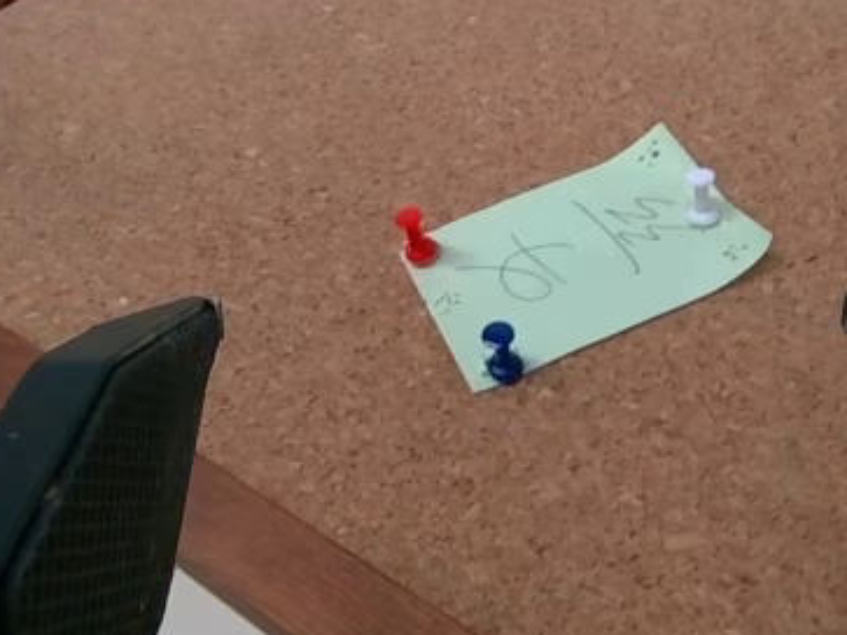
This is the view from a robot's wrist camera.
Based on the photo, the length of the green note at (x=584, y=253) is estimated at 7.2 centimeters.
The camera depth at the green note at (x=584, y=253) is 21.3 centimeters.
